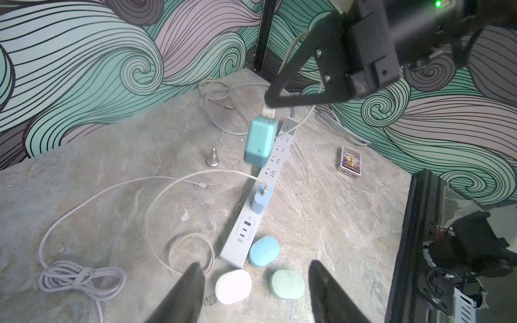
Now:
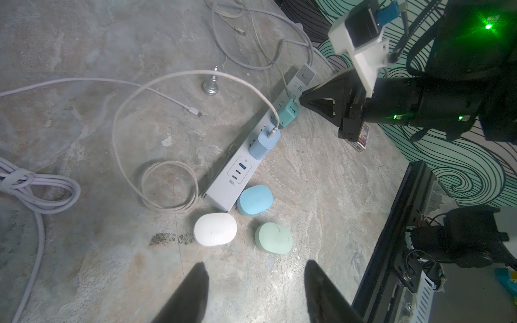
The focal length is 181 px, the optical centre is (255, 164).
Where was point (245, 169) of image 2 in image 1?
[250, 225]
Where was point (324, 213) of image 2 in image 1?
[333, 248]
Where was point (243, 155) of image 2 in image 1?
[246, 213]
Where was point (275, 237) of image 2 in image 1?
[287, 283]
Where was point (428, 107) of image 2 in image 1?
moved
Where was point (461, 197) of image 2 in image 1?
[480, 197]
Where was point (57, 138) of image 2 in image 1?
[106, 236]
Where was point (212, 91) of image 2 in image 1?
[214, 164]
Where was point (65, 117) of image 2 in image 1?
[109, 218]
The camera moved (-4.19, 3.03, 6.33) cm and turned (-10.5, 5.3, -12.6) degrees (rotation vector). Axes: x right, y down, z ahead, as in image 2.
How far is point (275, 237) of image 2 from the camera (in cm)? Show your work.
Match in image 1: (287, 283)
Lens distortion: small, but non-square pixels can throw off triangulation
Depth by eye ≈ 27.7 cm
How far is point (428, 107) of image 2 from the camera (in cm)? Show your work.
Match in image 1: it moved, so can't triangulate
Depth by eye ≈ 20.9 cm
